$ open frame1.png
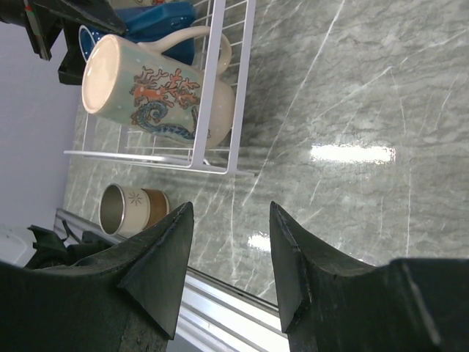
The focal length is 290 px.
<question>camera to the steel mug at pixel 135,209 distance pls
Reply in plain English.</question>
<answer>Around 41.9 cm.</answer>
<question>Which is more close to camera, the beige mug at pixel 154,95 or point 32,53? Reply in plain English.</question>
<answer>It looks like the beige mug at pixel 154,95 is nearer.</answer>
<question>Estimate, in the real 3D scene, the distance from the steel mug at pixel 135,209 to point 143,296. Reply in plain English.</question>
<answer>~36.4 cm</answer>
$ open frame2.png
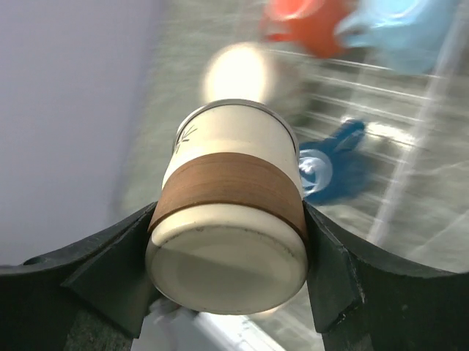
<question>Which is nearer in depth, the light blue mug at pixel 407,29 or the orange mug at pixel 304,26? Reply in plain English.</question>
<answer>The light blue mug is nearer.</answer>
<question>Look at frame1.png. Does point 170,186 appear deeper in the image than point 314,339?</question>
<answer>Yes.</answer>
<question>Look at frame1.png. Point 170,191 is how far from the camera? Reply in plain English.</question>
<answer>The depth is 47.3 cm.</answer>
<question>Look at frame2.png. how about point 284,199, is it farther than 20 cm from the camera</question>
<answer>No.</answer>
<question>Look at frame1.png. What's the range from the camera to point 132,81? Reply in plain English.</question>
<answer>I'd say 24.6 cm.</answer>
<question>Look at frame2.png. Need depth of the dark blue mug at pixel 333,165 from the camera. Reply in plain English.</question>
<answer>About 30.0 cm from the camera.</answer>
